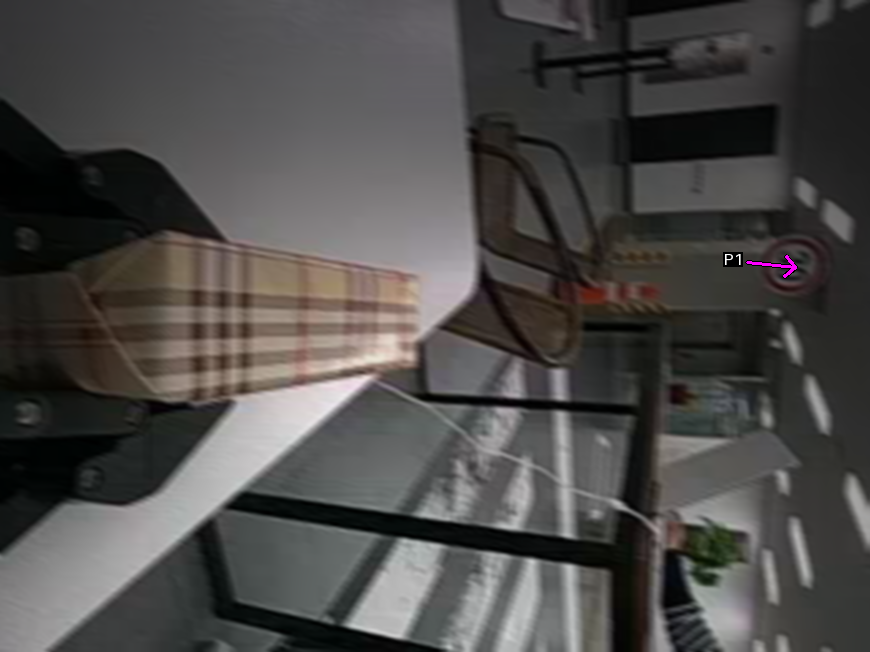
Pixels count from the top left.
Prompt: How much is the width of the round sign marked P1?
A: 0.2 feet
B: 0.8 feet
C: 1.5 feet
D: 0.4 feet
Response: C

